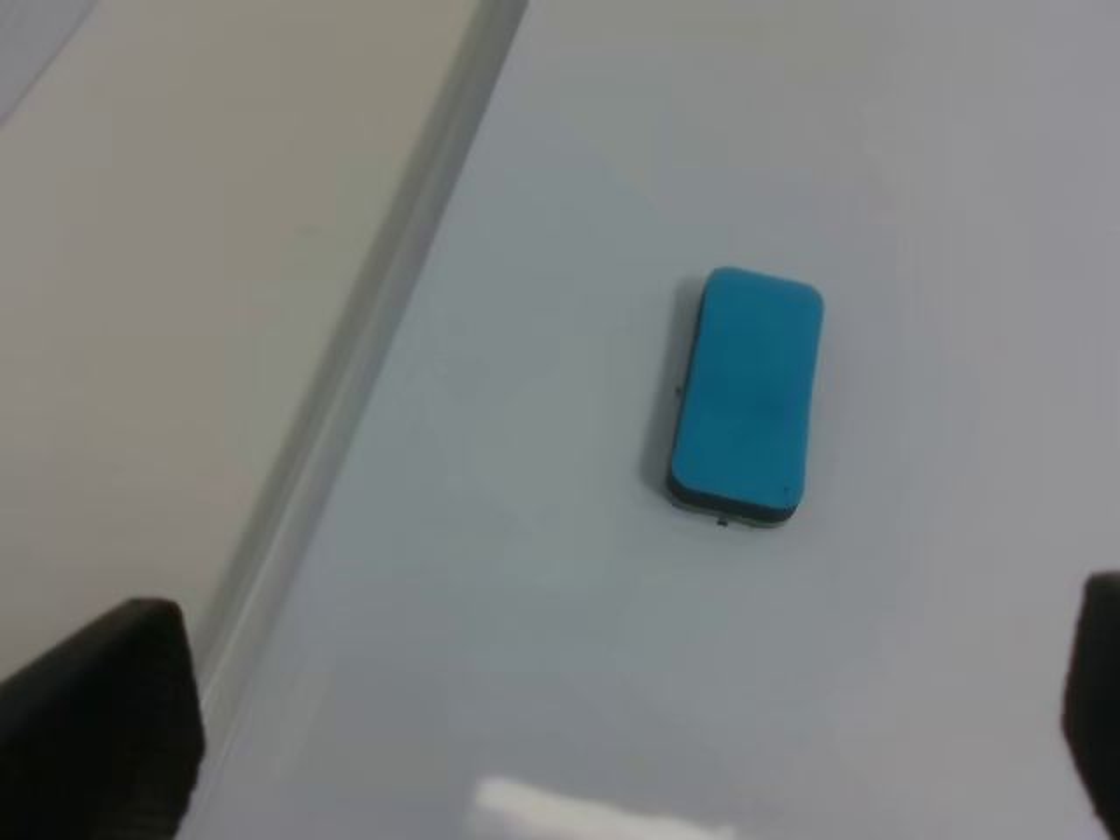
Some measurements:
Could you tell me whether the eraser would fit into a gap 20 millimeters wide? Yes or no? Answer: no
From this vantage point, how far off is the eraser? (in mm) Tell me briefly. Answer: From the viewpoint of this photo, the eraser is 394 millimeters away.
